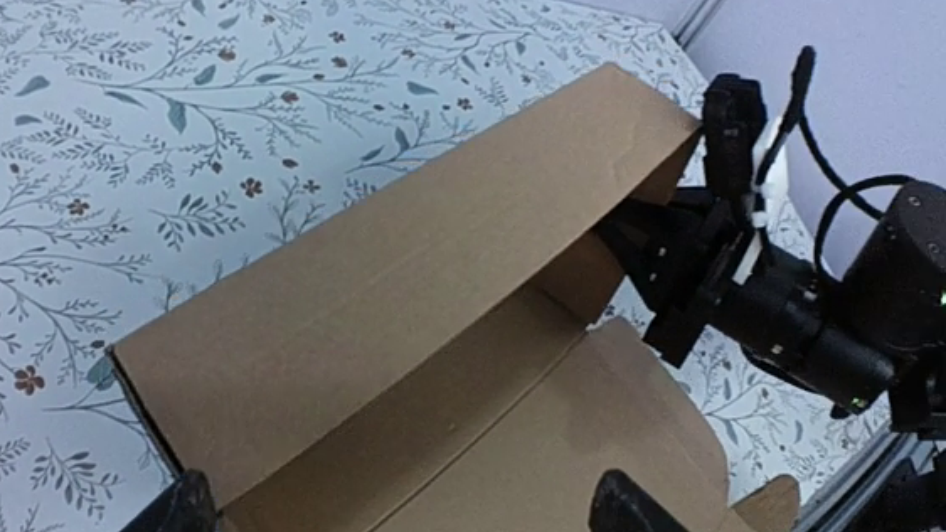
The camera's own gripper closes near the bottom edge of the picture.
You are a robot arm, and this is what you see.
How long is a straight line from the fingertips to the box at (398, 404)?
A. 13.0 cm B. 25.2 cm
B. 25.2 cm
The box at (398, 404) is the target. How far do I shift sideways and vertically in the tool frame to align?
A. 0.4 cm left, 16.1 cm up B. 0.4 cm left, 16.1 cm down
B. 0.4 cm left, 16.1 cm down
